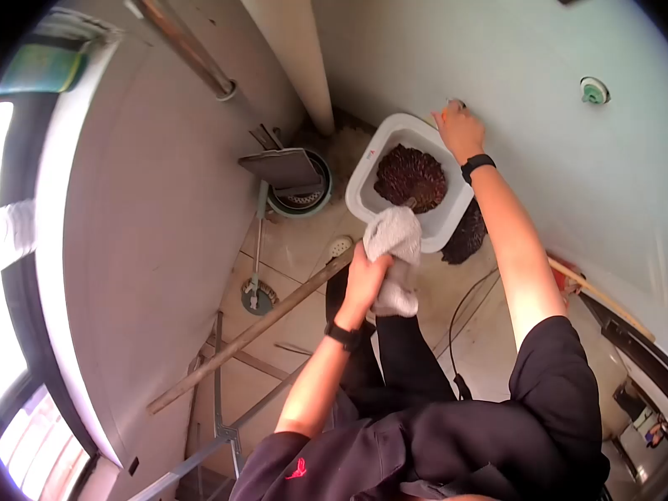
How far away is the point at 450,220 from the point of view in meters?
0.71

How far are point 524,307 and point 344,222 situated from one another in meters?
0.87

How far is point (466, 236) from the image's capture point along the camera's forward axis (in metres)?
0.98

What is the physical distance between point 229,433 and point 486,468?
78.8cm

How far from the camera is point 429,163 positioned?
0.74m

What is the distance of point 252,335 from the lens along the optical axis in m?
0.55

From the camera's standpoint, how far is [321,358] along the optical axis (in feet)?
1.16

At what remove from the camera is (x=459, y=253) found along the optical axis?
1048 mm

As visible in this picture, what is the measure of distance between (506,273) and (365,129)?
88.8 cm

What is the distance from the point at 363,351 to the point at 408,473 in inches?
20.45

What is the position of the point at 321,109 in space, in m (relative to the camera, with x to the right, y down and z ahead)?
(-0.037, -0.397, 0.643)

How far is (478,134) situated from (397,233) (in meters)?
0.24

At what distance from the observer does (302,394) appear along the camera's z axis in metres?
0.33

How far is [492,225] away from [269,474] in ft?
1.39

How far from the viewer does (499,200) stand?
30.1 centimetres

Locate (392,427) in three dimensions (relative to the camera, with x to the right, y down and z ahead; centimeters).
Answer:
(6.2, 19.0, 22.5)

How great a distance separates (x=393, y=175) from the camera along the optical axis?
2.586ft

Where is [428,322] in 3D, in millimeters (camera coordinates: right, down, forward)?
(480, 363, 1203)
